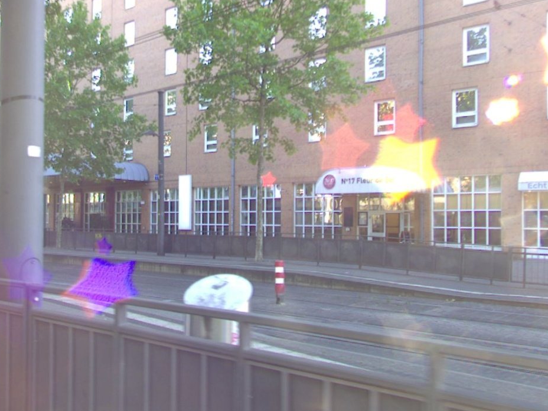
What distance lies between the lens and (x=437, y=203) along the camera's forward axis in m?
29.8

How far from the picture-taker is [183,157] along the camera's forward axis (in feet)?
127

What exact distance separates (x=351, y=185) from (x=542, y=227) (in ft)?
26.5

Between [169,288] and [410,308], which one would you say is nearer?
[410,308]

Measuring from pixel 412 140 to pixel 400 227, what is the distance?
417 centimetres

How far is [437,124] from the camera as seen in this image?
97.0ft

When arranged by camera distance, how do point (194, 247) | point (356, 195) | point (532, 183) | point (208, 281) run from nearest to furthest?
point (208, 281)
point (194, 247)
point (532, 183)
point (356, 195)

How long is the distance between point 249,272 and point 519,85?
17.6 meters

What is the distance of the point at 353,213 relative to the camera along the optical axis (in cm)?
3187

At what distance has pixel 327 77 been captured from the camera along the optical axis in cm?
1867

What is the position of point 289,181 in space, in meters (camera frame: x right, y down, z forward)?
(0.80, -1.33, 34.13)

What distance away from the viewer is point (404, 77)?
30.5m

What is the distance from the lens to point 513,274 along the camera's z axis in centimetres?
1554

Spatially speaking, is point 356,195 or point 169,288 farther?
point 356,195

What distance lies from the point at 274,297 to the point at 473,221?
743 inches

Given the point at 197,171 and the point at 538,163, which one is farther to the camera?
the point at 197,171

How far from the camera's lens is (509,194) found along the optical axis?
27.8 metres

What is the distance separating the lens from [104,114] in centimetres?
2455

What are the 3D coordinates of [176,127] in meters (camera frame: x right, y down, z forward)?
(-6.60, -5.09, 39.29)

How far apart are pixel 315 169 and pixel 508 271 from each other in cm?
1820

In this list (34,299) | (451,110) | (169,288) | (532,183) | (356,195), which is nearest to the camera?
(34,299)

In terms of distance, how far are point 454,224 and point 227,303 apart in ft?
86.2

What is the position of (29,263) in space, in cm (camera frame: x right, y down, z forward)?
(-919, 214, 2117)
